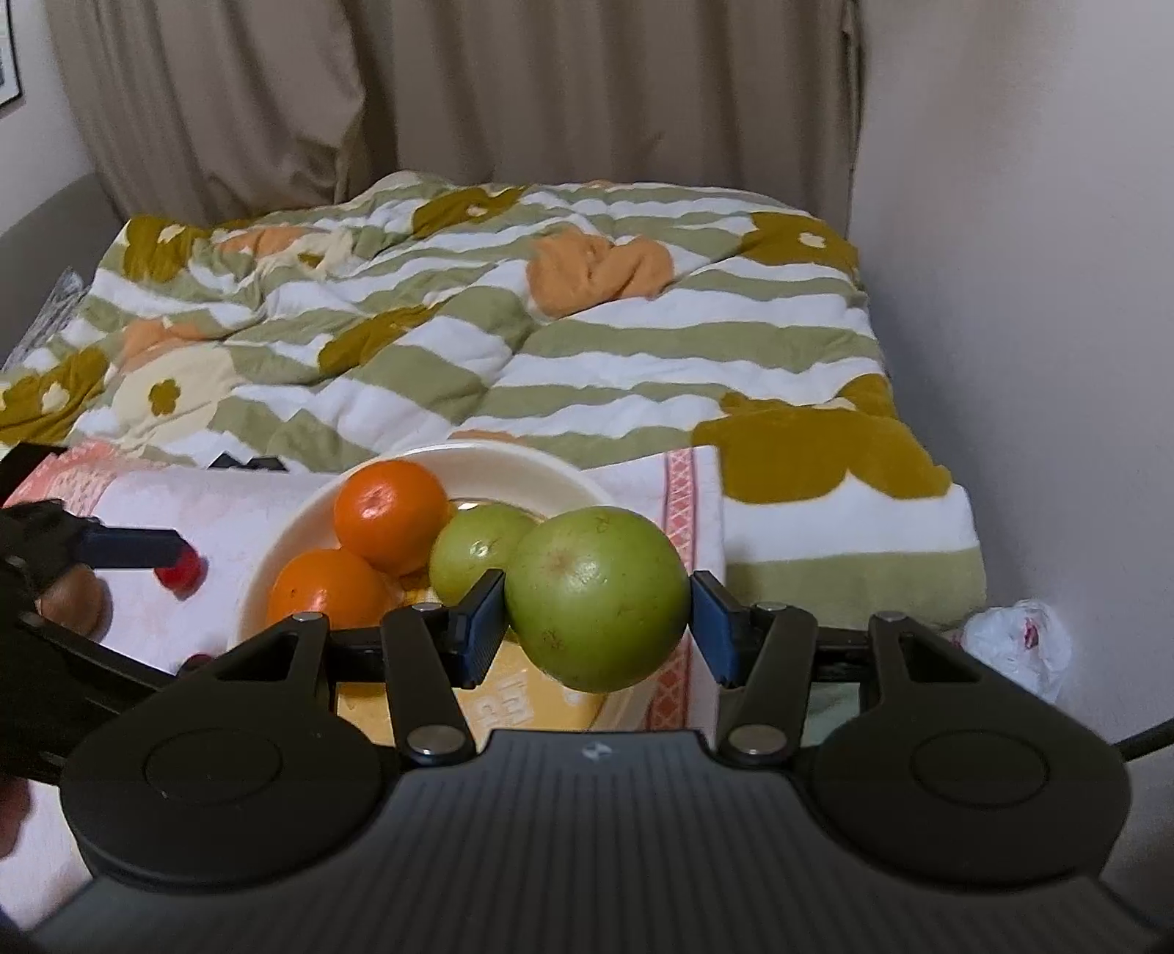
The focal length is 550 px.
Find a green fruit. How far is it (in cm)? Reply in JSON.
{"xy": [596, 588], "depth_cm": 11.7}
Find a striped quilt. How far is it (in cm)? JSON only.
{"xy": [596, 323], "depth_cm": 73.6}
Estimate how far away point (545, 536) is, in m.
0.129
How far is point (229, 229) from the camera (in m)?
1.085
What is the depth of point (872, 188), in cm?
90.6
